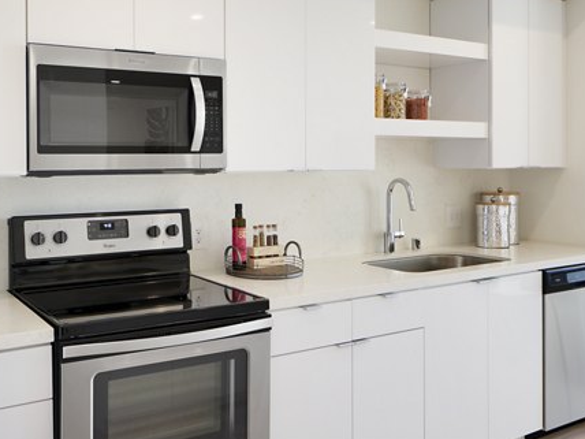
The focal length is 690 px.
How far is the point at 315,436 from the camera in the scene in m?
2.48

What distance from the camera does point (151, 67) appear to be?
2.33m

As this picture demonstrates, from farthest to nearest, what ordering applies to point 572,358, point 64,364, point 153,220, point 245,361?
point 572,358 > point 153,220 > point 245,361 > point 64,364

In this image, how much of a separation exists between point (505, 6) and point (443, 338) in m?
1.74

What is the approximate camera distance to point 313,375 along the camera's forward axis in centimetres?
246

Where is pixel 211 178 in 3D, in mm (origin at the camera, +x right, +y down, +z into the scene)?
(-343, -172, 2916)

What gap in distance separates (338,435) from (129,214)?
44.9 inches

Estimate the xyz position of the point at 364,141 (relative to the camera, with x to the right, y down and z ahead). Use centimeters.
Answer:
(30, -33, 297)

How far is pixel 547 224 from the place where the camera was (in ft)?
13.1

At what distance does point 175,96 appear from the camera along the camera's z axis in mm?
2409

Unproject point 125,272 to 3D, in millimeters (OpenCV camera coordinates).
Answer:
(-629, 200, 2572)

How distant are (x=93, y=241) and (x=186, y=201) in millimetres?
474

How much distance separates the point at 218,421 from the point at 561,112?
2.67m

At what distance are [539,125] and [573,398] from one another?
1.41 m

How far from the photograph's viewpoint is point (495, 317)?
309 cm

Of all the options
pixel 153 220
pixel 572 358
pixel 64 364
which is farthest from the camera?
pixel 572 358

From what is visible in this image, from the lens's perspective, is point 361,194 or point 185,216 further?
point 361,194

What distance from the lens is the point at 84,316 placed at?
199cm

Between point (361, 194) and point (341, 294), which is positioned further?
point (361, 194)

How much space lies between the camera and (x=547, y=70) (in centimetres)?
377

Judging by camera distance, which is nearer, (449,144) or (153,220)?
(153,220)

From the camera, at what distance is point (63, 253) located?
2451 mm

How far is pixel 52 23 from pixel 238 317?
3.59 ft
